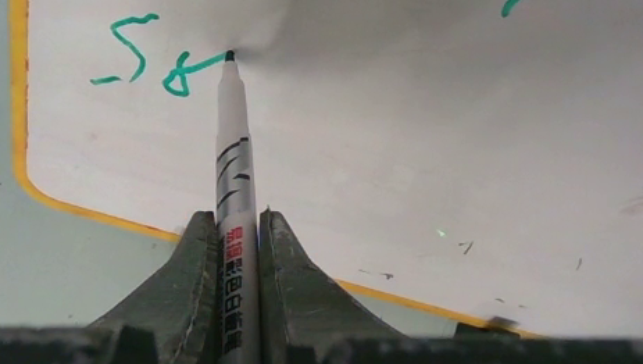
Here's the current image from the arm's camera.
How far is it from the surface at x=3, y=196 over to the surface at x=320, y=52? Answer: Roughly 7 in.
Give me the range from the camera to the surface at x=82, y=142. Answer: Roughly 9 in.
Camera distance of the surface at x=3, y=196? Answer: Roughly 10 in.
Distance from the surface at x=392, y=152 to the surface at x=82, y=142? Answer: Roughly 5 in.
